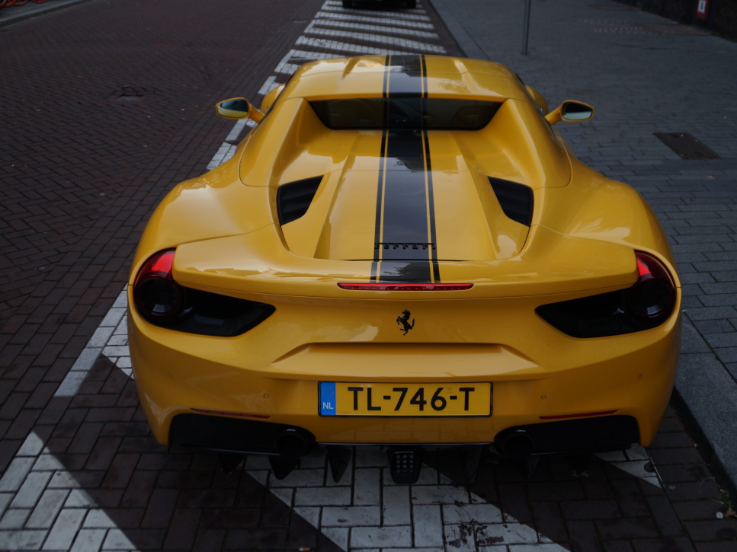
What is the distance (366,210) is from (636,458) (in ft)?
5.21

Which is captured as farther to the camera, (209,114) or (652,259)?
(209,114)

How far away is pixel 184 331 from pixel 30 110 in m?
7.81

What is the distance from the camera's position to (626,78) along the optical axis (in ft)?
35.0

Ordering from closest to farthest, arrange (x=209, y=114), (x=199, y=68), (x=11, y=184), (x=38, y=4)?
(x=11, y=184), (x=209, y=114), (x=199, y=68), (x=38, y=4)

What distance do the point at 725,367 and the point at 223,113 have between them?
120 inches

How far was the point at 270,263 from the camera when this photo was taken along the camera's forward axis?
2.41 m

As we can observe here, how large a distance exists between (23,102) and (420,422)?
8.82 meters

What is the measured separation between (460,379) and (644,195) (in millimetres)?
4254

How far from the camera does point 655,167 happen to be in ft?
22.0

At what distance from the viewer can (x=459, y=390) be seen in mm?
2356

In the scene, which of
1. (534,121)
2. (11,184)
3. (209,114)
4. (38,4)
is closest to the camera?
(534,121)

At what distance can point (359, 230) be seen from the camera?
262 centimetres

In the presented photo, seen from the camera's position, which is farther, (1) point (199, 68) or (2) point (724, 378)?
(1) point (199, 68)

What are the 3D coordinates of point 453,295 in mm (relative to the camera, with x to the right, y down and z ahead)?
(267, 62, 2257)

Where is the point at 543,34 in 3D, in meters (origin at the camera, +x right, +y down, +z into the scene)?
(3.62, -4.99, 14.88)

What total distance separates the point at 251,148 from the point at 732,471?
8.18 ft

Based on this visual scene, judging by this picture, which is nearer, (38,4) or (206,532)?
(206,532)

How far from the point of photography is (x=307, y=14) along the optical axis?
1826 cm

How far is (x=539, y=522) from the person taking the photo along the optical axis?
2716 mm

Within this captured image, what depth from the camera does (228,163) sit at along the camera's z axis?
136 inches

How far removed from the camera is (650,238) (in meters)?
2.63

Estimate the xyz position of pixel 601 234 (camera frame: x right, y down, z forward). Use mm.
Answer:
(841, -148, 2581)
